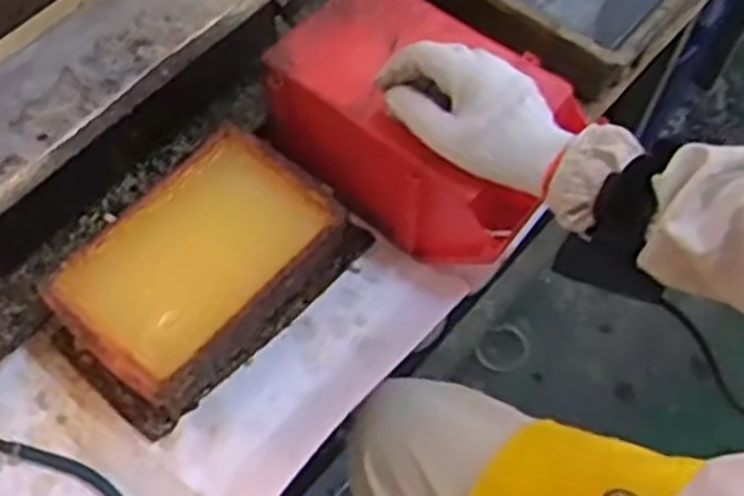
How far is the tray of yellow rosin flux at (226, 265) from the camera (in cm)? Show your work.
Edge pixels: (85, 380), (311, 176)
Physical span ≈ 23.4 cm
Span in pixels = sqrt((311 - 85)^2 + (380 - 176)^2) = 304 px
Focal length ≈ 880 px
Depth = focal length * physical span / span in pixels = 880 * 23.4 / 304 = 67.7 cm
